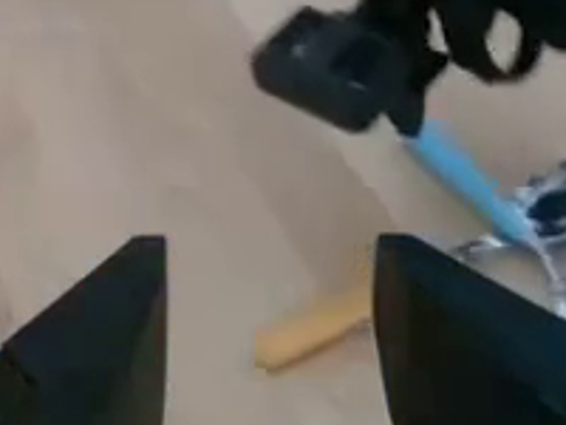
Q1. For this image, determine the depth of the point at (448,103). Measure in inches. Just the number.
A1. 19.8

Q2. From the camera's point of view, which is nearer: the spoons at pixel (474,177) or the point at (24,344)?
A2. point at (24,344)

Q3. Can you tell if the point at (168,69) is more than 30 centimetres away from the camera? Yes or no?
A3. yes

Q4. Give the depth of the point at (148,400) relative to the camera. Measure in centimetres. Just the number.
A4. 8.9

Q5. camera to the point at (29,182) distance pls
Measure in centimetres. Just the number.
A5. 49.3

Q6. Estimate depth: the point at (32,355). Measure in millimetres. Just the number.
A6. 73

